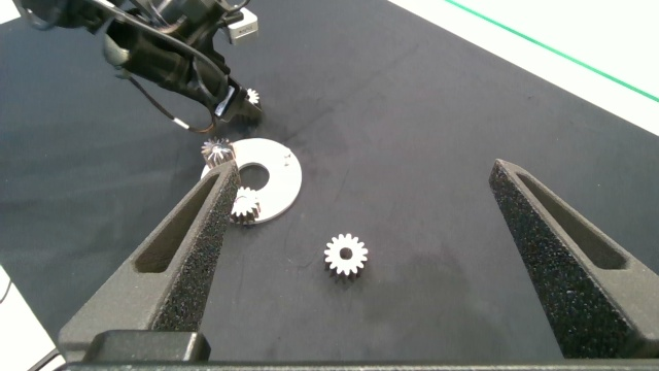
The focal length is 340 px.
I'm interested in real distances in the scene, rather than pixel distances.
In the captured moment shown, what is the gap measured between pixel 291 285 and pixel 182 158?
252 mm

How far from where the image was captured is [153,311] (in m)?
0.068

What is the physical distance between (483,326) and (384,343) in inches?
4.68

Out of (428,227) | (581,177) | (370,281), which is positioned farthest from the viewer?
(581,177)

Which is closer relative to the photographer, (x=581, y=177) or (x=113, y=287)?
(x=113, y=287)

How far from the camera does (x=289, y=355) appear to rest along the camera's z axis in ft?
1.184

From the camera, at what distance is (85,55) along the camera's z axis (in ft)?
1.974

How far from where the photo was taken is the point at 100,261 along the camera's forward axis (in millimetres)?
406

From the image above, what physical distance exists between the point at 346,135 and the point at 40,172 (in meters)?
0.442

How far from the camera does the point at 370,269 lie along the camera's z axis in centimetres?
41.5

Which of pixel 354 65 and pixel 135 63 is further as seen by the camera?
pixel 354 65

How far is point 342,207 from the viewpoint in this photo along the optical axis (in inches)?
18.04

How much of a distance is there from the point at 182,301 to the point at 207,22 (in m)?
0.376

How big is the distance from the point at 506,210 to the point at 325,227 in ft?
1.106

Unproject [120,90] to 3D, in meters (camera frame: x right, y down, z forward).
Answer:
(-0.359, -0.162, 0.559)

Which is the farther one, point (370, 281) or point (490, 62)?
point (490, 62)

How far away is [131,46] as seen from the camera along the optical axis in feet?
1.081

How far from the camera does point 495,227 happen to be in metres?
0.453

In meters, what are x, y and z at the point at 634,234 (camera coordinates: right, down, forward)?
(0.414, 0.066, 0.457)

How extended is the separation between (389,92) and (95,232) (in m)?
0.487

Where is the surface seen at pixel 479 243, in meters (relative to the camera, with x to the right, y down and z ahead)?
(0.192, 0.076, 0.440)

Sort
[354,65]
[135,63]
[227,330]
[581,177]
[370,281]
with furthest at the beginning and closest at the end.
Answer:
1. [354,65]
2. [581,177]
3. [370,281]
4. [227,330]
5. [135,63]

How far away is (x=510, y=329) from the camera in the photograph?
0.385 metres
